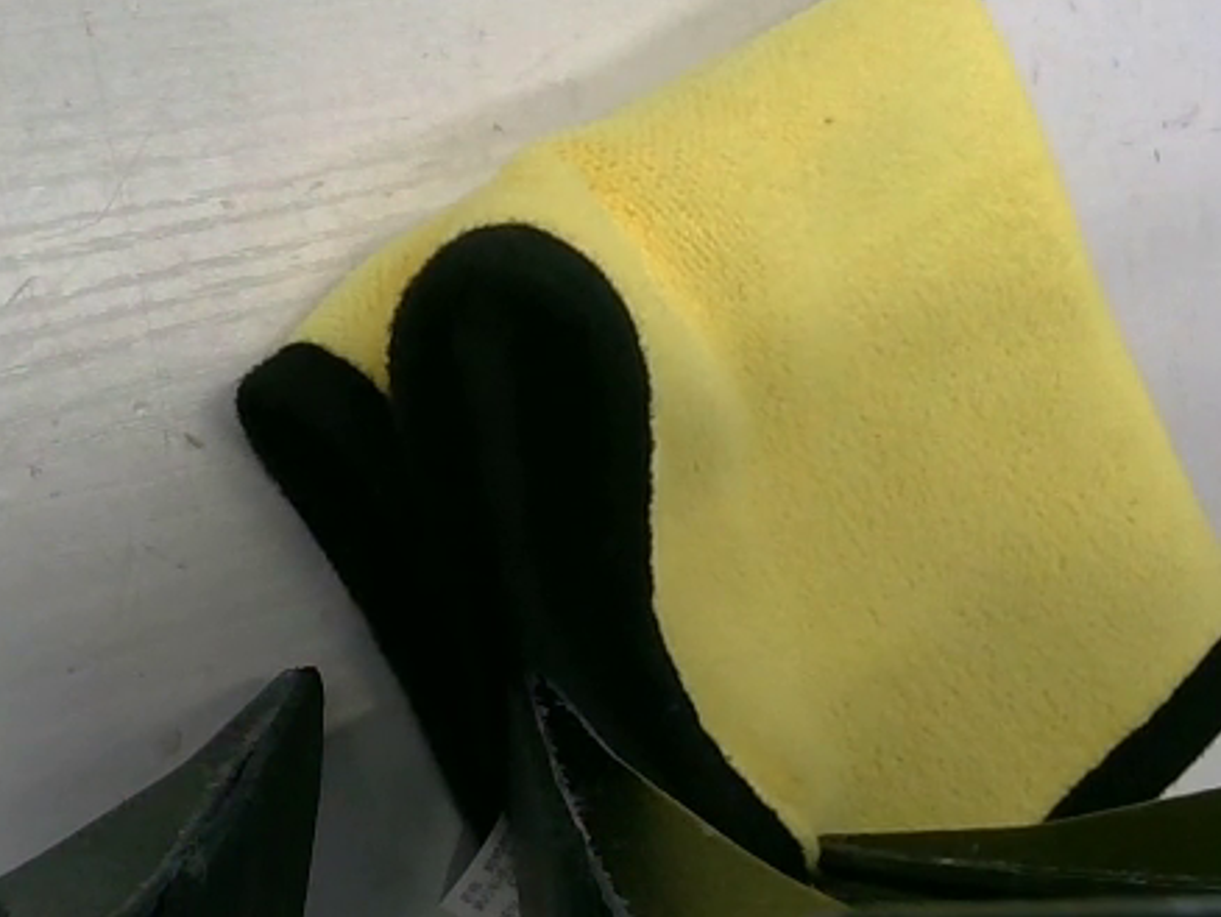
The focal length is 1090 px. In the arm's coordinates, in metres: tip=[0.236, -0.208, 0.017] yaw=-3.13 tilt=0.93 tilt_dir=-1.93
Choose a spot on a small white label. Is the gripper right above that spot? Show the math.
Small white label: pixel (486, 896)
Where the gripper would land: (403, 683)
Gap right in the picture ≈ 0.017 m
Gap up in the picture ≈ -0.035 m
Picture right, in the arm's axes = (cos(yaw), sin(yaw)) = (cos(-3.13), sin(-3.13)) = (-1.000, -0.012)
Picture up, in the arm's axes = (-sin(yaw), cos(yaw)) = (0.012, -1.000)
Move = gap right · picture right + gap up · picture up = 0.017 · (-1.000, -0.012) + (-0.035) · (0.012, -1.000) = (-0.017, 0.035) m
Goal = tip + move = (0.236, -0.208) + (-0.017, 0.035) = (0.219, -0.173) m
Distance to move = √((-0.017)² + 0.035²) = 0.039 m
Lined up (within 0.02 m)? 0.039 ≥ 0.02, so no
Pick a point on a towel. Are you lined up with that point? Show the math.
Towel: pixel (745, 430)
Where the gripper would land: (403, 683)
Gap right in the picture ≈ 0.054 m
Gap up in the picture ≈ 0.036 m
Picture right, in the arm's axes = (cos(yaw), sin(yaw)) = (cos(-3.13), sin(-3.13)) = (-1.000, -0.012)
Picture up, in the arm's axes = (-sin(yaw), cos(yaw)) = (0.012, -1.000)
Move = gap right · picture right + gap up · picture up = 0.054 · (-1.000, -0.012) + 0.036 · (0.012, -1.000) = (-0.054, -0.037) m
Goal = tip + move = (0.236, -0.208) + (-0.054, -0.037) = (0.182, -0.245) m
Distance to move = √((-0.054)² + (-0.037)²) = 0.065 m
Lined up (within 0.02 m)? 0.065 ≥ 0.02, so no
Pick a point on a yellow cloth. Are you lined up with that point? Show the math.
Yellow cloth: pixel (943, 569)
Where the gripper would land: (403, 683)
Gap right in the picture ≈ 0.096 m
Gap up in the picture ≈ 0.014 m
Picture right, in the arm's axes = (cos(yaw), sin(yaw)) = (cos(-3.13), sin(-3.13)) = (-1.000, -0.012)
Picture up, in the arm's axes = (-sin(yaw), cos(yaw)) = (0.012, -1.000)
Move = gap right · picture right + gap up · picture up = 0.096 · (-1.000, -0.012) + 0.014 · (0.012, -1.000) = (-0.096, -0.015) m
Goal = tip + move = (0.236, -0.208) + (-0.096, -0.015) = (0.140, -0.223) m
Distance to move = √((-0.096)² + (-0.015)²) = 0.097 m
Lined up (within 0.02 m)? 0.097 ≥ 0.02, so no
